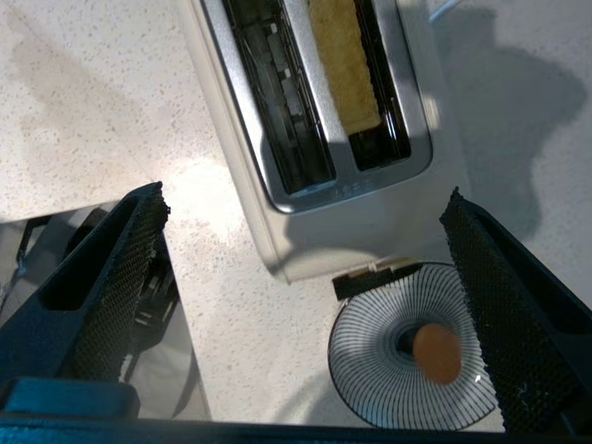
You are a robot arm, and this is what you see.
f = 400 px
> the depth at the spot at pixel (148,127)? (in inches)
I'd estimate 14.3 in.
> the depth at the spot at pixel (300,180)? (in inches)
I'd estimate 8.7 in.
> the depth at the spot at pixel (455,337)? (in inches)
I'd estimate 15.2 in.
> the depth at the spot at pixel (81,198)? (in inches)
I'd estimate 14.8 in.
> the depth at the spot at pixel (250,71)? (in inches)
I'd estimate 8.2 in.
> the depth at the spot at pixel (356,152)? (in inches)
I'd estimate 8.6 in.
